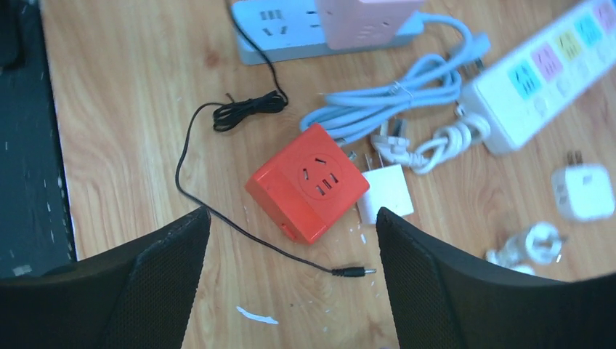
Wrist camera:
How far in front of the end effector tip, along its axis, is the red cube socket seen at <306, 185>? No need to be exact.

4 centimetres

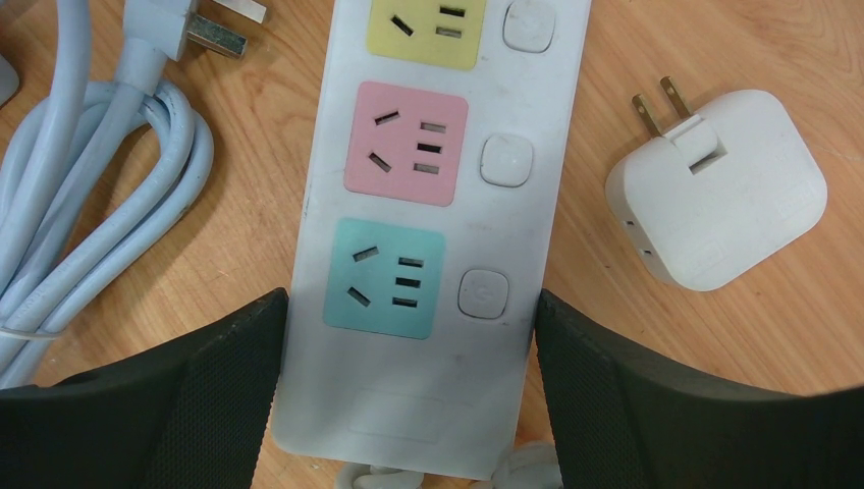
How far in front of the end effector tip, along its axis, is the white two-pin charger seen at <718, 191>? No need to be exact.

3 centimetres

